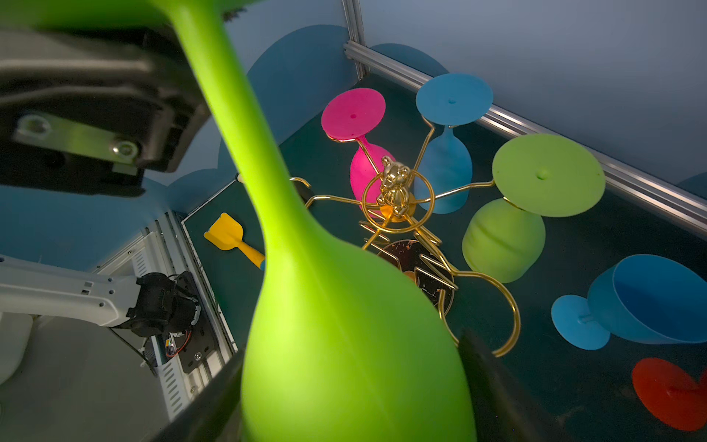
Which would the camera see as farther away: the surface at x=427, y=62 or the surface at x=532, y=60?
[a] the surface at x=427, y=62
[b] the surface at x=532, y=60
=> a
How far from the camera would you say the surface at x=146, y=367 is?
[a] 507 millimetres
[b] 234 millimetres
[c] 1101 millimetres
[d] 2389 millimetres
=> a
At what distance from the camera does the surface at x=190, y=405 appear?
[a] 65 millimetres
[b] 30 millimetres
=> a
